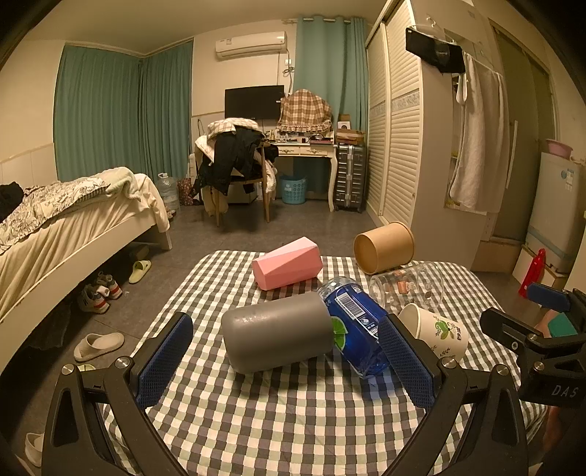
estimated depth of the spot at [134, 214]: 3.7 ft.
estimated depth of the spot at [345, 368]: 0.7 ft.
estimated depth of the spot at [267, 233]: 6.0 ft.
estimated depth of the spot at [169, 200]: 7.8 ft.
